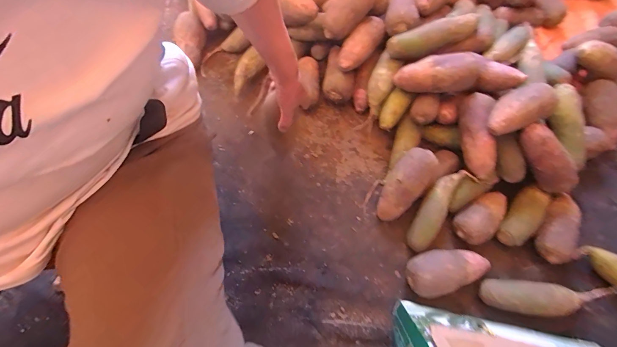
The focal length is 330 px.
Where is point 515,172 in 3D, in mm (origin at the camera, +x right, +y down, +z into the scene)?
(415, -2, 658)

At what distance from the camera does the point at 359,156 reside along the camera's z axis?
2.449ft

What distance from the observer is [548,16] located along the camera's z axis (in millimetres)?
856

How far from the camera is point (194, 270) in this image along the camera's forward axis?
0.846 ft

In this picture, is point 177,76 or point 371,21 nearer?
point 177,76

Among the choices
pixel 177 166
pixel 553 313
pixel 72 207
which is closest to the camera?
pixel 72 207

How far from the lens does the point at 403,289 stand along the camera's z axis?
64.1 centimetres

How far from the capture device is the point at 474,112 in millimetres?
638

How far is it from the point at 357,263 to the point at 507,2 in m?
0.781

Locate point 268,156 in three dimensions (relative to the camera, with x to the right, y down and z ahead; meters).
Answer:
(-0.090, -0.038, 0.733)

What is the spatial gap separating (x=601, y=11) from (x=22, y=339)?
156.4 centimetres

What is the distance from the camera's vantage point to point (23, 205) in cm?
24.9

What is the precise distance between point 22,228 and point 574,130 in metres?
0.885

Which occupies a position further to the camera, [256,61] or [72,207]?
[256,61]

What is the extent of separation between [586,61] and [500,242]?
464 millimetres

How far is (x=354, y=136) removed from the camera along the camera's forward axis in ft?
2.528

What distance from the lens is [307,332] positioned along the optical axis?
1.993ft

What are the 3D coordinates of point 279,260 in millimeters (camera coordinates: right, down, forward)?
(-57, 173, 655)

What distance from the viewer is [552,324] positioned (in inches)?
25.43

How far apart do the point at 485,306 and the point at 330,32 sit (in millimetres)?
644

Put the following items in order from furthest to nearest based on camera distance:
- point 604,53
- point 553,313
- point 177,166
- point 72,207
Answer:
point 604,53, point 553,313, point 177,166, point 72,207

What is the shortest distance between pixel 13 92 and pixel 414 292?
25.43 inches

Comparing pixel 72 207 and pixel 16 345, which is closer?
pixel 72 207
